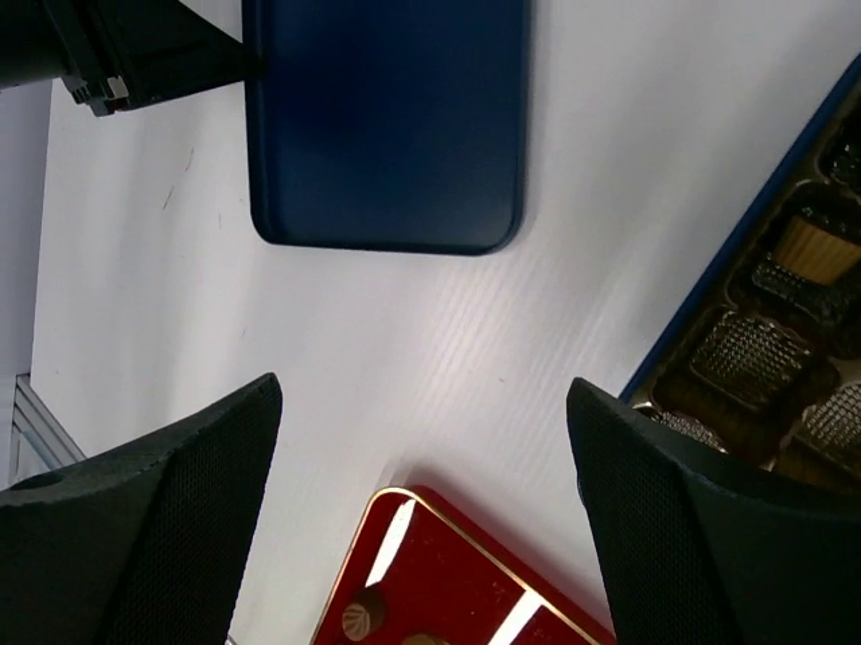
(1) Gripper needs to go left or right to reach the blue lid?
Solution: Left.
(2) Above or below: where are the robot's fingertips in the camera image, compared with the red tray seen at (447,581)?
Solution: In the camera image, the robot's fingertips are above the red tray seen at (447,581).
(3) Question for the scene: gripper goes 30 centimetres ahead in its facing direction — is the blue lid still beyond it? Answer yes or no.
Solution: No.
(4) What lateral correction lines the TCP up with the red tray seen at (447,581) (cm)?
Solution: Right 1 centimetre.
